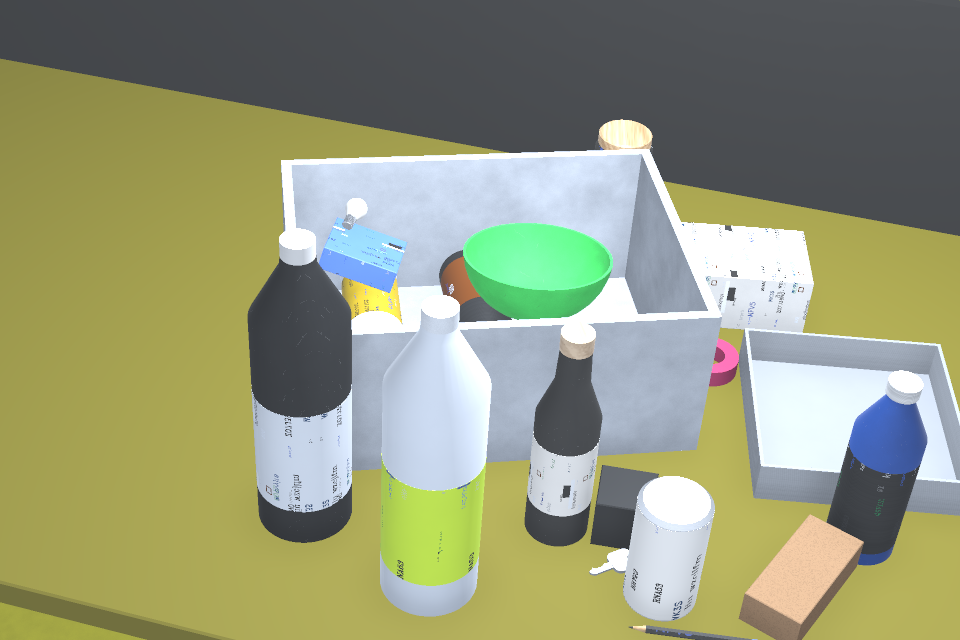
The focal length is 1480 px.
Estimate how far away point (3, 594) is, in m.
1.317
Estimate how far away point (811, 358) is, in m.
1.597
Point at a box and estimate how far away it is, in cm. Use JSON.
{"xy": [801, 580], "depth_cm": 131.1}
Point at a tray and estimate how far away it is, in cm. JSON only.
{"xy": [822, 407], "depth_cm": 154.7}
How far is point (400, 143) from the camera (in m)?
1.924
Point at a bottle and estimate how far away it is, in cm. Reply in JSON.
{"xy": [301, 396], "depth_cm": 125.3}
